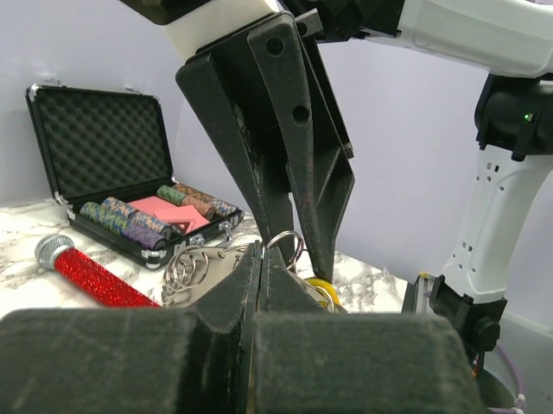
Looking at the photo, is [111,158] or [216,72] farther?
[111,158]

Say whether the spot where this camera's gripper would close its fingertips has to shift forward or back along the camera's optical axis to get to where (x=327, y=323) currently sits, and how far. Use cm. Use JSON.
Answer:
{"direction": "back", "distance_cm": 11.6}

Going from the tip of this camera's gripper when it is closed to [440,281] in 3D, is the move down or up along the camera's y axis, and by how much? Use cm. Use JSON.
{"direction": "down", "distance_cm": 7.9}

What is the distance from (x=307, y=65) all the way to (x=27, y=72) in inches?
24.88

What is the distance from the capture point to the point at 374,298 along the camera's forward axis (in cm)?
65.0

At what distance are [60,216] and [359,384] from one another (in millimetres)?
734

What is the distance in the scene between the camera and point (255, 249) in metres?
0.137

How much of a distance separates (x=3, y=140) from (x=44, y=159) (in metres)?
0.080

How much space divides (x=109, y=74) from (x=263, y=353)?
829 millimetres

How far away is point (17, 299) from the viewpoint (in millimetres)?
424

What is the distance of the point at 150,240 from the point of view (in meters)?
0.556

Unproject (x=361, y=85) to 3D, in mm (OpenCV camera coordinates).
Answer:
(181, -275, 738)

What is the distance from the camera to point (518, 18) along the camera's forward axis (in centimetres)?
28.0

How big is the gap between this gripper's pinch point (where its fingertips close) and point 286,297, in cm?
6.1

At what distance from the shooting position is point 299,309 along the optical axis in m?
0.081

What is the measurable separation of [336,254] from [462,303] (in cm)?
37.6

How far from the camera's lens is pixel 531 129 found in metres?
0.334

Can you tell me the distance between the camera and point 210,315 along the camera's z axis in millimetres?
75

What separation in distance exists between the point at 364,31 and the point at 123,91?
67.9 centimetres

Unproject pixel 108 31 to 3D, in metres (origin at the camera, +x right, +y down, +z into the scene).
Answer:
(-0.344, -0.363, 0.675)

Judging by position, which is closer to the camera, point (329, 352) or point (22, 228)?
point (329, 352)

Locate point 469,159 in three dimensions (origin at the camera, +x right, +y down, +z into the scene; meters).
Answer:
(0.393, -0.107, 0.691)

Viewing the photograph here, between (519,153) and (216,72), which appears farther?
(519,153)

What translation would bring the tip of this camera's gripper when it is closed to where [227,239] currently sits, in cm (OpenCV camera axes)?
(-10.0, 4.0, 55.4)

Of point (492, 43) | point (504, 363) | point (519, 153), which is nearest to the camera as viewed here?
point (492, 43)

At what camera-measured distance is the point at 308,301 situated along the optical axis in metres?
0.087

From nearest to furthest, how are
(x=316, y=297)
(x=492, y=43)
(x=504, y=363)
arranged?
(x=316, y=297), (x=492, y=43), (x=504, y=363)
